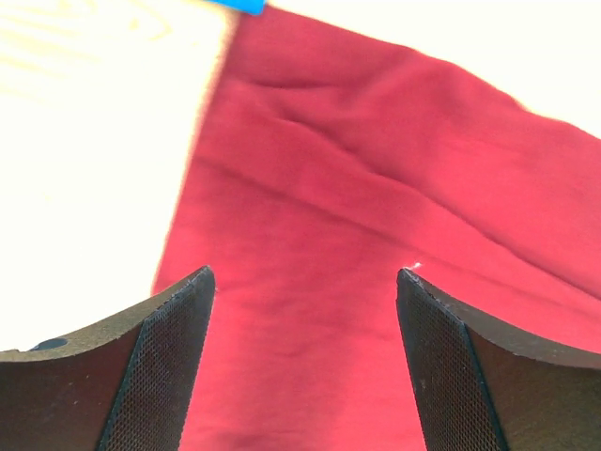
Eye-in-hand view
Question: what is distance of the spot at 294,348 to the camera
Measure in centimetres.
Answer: 26.3 cm

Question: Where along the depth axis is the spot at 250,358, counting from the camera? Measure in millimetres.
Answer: 259 mm

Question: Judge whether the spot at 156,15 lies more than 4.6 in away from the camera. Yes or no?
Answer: yes

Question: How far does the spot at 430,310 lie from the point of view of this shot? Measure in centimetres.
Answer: 10.7 cm

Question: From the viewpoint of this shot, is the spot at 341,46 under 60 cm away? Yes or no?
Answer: yes

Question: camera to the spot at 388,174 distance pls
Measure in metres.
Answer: 0.254 m

